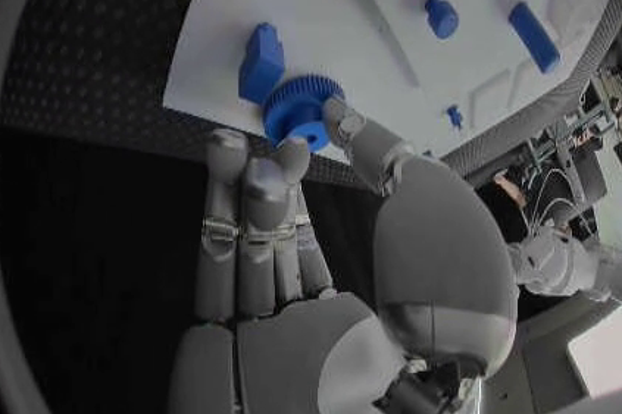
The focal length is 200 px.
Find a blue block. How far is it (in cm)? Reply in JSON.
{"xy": [262, 65], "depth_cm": 6.7}
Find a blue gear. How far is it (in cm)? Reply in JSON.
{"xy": [294, 107], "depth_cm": 11.7}
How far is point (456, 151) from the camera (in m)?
0.359
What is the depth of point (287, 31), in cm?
8.4
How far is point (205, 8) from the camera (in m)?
0.059
